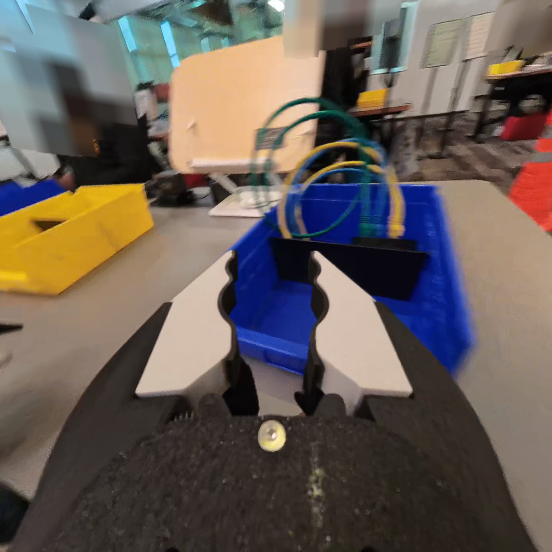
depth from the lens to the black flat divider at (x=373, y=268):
284mm
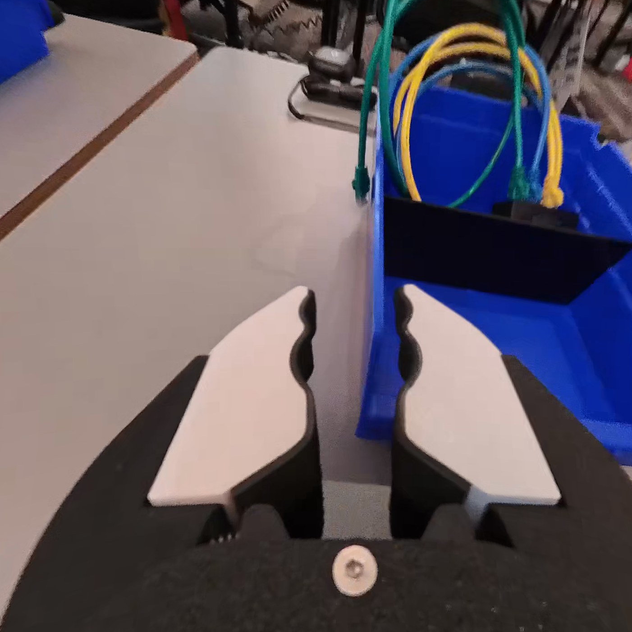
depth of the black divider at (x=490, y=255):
268mm
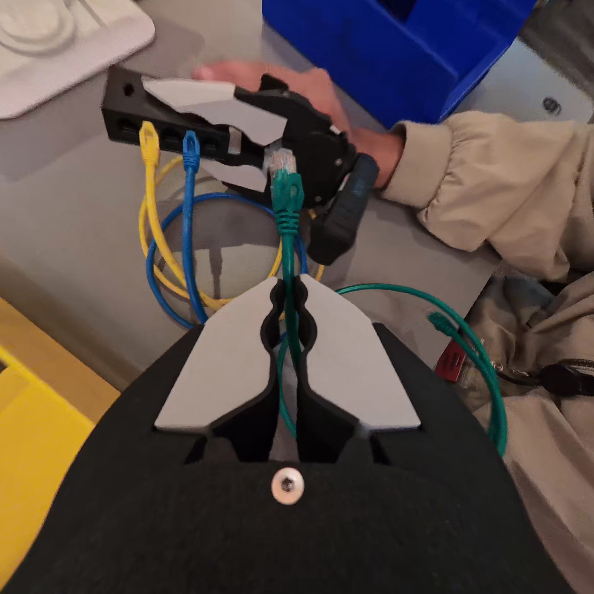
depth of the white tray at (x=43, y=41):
299mm
